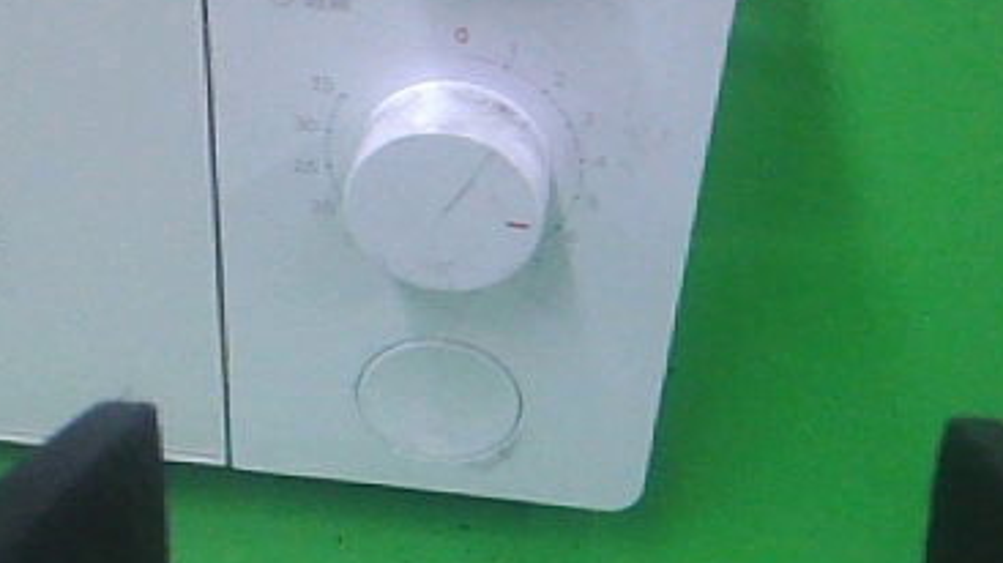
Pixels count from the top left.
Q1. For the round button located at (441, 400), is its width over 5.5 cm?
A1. no

